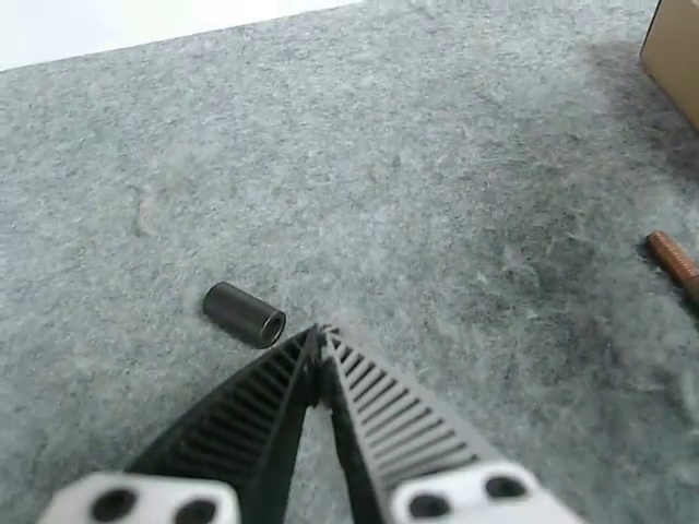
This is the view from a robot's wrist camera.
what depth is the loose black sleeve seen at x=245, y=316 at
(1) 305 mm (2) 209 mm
2
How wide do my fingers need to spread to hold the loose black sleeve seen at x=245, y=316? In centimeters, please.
1.9 cm
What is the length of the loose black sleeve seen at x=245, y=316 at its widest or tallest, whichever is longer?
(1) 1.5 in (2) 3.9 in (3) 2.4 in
1
